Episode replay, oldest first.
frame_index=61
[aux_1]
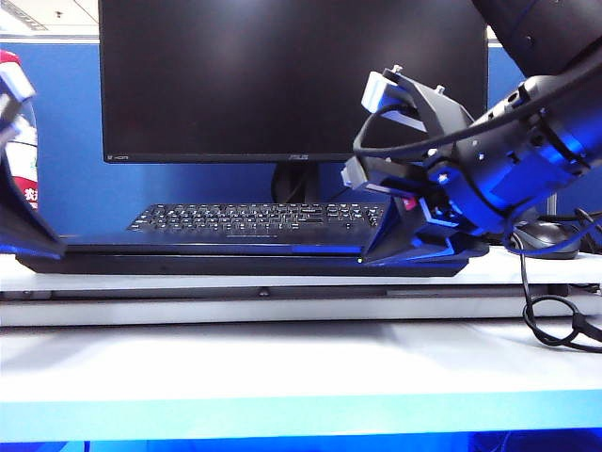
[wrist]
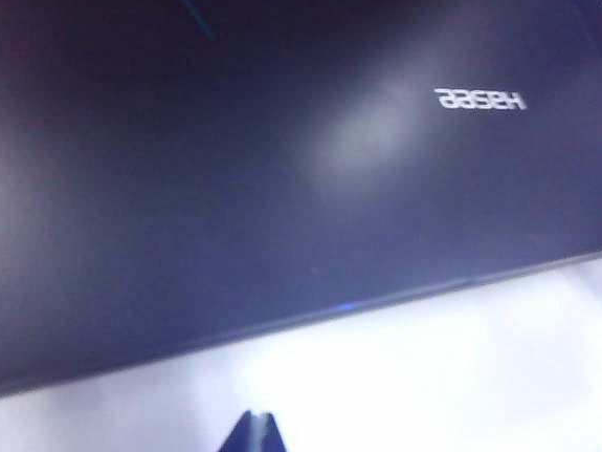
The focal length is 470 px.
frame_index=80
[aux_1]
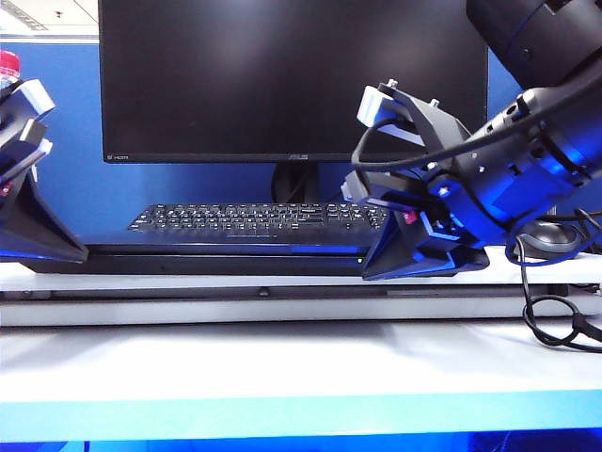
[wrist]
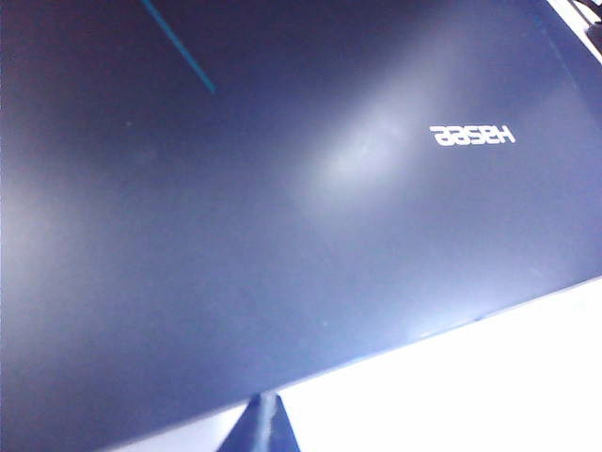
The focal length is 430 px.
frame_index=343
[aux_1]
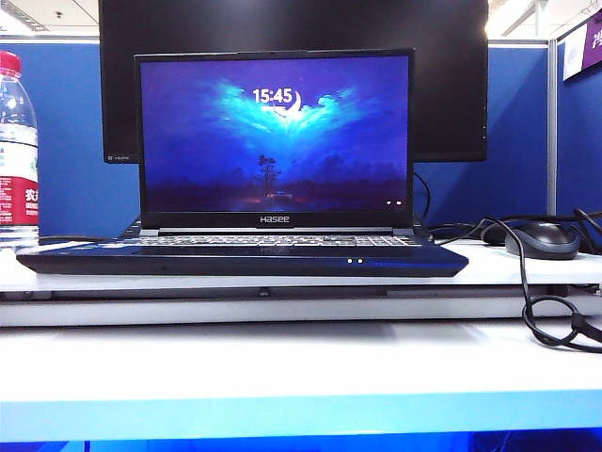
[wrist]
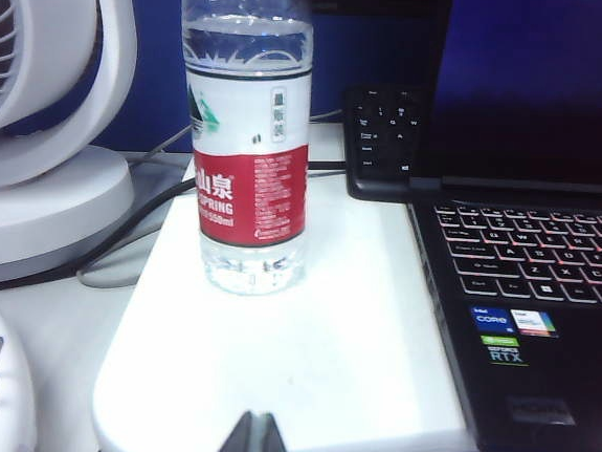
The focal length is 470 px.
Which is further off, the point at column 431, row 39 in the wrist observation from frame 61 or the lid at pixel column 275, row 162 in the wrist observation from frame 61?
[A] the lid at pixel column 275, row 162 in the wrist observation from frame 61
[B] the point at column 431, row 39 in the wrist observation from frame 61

[B]

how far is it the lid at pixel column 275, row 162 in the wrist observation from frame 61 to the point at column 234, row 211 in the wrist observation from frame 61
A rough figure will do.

2 cm

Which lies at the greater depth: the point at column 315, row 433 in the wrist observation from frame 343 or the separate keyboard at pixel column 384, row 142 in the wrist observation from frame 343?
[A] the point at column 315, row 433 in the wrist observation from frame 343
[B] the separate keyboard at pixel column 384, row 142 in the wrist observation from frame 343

[B]

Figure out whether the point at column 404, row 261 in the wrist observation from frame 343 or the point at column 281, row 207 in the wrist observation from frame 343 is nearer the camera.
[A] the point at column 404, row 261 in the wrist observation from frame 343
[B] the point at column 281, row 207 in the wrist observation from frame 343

[B]

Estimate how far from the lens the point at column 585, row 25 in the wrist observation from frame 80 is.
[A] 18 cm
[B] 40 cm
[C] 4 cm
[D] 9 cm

[B]

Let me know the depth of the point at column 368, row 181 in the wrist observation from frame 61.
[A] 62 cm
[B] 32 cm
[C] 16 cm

[C]

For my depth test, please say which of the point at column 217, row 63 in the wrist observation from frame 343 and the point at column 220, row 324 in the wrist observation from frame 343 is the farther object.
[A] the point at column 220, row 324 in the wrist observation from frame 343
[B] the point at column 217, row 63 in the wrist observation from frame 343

[A]

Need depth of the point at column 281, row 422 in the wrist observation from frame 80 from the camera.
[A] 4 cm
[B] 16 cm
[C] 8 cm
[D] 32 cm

[C]

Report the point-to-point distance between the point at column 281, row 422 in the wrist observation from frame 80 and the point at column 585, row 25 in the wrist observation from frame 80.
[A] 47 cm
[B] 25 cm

[A]

